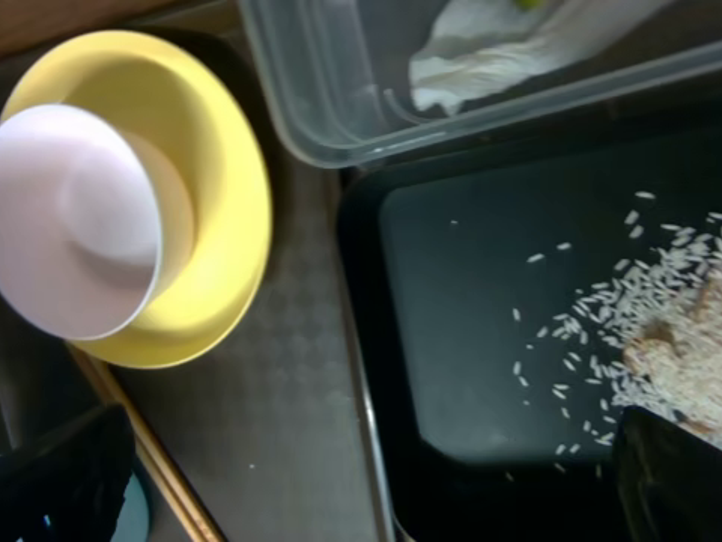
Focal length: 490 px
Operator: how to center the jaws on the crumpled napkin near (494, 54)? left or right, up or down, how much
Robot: 0.053 m right, then 0.068 m up
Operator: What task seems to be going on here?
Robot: Cleaning up a meal
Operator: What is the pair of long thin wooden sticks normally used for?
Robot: Picking up food
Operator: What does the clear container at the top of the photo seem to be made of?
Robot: Plastic
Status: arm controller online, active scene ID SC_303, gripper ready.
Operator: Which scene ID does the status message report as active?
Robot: The active scene ID is SC_303.
